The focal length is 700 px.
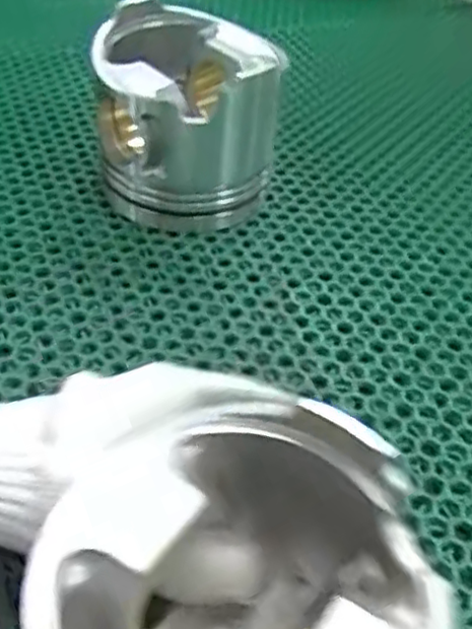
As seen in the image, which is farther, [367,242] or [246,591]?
[367,242]

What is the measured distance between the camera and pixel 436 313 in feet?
1.318

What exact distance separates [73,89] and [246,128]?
27.9 cm

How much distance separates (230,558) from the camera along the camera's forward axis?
0.218m

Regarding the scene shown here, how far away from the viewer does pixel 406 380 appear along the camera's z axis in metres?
0.364

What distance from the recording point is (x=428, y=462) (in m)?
0.328

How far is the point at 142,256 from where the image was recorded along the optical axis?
41.8 cm

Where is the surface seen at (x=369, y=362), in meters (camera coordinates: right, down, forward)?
(0.070, 0.026, 0.372)

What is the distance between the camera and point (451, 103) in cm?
67.9

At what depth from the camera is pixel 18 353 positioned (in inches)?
13.87

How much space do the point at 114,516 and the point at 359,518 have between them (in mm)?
95

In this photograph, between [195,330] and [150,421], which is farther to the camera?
[195,330]

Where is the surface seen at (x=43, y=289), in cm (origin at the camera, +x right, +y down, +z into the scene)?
(-10.9, -1.4, 38.7)

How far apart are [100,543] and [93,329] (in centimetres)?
18.6

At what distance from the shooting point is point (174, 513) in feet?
0.673

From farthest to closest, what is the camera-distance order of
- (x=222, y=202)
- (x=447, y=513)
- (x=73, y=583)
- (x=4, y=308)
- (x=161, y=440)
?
(x=222, y=202) > (x=4, y=308) > (x=447, y=513) > (x=161, y=440) > (x=73, y=583)

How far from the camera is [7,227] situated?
16.68 inches

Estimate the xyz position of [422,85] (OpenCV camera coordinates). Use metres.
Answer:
(0.179, -0.221, 0.687)

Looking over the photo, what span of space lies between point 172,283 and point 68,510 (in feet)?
0.696

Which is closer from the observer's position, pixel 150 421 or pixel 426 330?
pixel 150 421

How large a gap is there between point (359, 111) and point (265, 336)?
0.354m

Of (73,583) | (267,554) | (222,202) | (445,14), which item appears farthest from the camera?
(445,14)

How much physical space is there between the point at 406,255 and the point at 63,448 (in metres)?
0.280
